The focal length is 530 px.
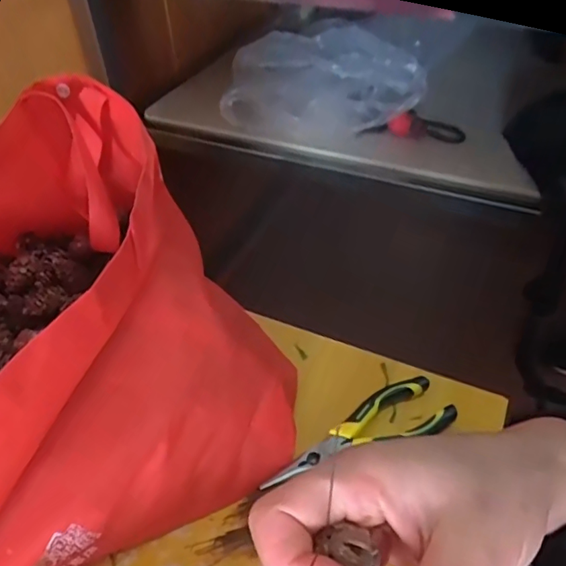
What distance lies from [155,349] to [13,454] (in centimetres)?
11.4

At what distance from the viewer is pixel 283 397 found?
0.402 meters

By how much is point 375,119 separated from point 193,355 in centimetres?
39.8

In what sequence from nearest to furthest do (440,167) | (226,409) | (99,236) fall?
(226,409)
(99,236)
(440,167)

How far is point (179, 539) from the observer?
36.9cm

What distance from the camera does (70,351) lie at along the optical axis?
10.47 inches

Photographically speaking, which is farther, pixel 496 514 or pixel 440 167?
pixel 440 167

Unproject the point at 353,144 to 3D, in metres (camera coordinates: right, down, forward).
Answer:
(0.089, -0.176, 0.674)

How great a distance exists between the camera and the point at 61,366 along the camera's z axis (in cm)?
26.4

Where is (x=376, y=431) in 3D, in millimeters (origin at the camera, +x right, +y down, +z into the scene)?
(73, 117, 420)

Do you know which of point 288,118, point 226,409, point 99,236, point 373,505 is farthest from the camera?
point 288,118

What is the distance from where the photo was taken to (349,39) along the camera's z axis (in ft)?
2.163

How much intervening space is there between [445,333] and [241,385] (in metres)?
0.563

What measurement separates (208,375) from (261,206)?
1.583 ft

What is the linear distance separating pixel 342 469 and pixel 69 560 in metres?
0.230

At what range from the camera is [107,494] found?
1.001ft

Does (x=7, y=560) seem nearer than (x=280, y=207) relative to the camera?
Yes

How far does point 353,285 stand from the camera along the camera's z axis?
2.827 feet

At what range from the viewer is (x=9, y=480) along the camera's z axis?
25.5 centimetres

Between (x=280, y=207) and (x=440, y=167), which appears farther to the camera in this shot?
(x=280, y=207)

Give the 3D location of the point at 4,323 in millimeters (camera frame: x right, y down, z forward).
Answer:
(-231, 34, 441)

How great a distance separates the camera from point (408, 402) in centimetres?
44.3

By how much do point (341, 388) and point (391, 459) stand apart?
12.02 inches
